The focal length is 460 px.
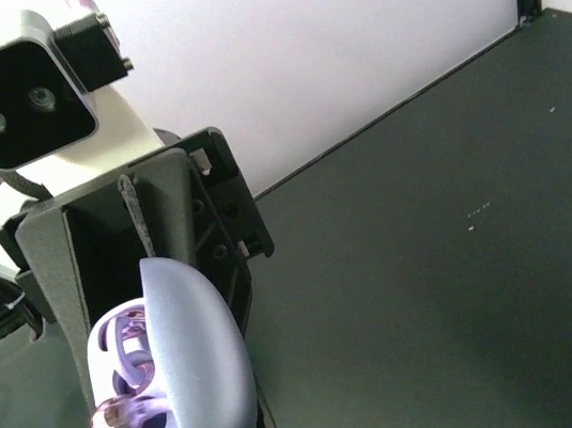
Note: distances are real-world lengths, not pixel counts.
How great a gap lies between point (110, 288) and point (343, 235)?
0.479 meters

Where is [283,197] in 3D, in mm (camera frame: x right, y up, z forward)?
(-4, 25, 734)

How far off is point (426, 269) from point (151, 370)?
458mm

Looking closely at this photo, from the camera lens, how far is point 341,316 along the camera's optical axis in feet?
1.784

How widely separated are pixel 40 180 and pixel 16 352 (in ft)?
2.252

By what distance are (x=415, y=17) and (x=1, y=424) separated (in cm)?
88.4

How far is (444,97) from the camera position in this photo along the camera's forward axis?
74.2cm

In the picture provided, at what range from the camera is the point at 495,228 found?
540mm

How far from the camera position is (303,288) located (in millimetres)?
594

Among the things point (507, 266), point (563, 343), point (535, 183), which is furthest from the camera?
point (535, 183)

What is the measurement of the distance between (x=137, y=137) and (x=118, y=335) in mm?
89

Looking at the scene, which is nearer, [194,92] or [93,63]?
[93,63]

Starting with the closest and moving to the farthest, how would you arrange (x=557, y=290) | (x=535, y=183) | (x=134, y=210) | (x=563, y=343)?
(x=134, y=210)
(x=563, y=343)
(x=557, y=290)
(x=535, y=183)

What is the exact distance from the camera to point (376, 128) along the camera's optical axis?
75.7 centimetres

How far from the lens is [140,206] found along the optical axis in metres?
0.160

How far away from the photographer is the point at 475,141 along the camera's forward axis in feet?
2.124

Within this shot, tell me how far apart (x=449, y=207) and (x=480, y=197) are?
0.039 m

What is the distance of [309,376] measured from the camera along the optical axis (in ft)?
1.664

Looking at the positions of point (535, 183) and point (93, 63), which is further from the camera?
point (535, 183)

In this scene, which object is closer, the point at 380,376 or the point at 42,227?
the point at 42,227

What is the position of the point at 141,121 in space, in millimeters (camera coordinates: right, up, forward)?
(-59, 38, 188)

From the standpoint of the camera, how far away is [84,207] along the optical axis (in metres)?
0.173

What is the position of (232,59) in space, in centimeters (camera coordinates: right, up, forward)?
(-8.0, 23.1, 68.9)
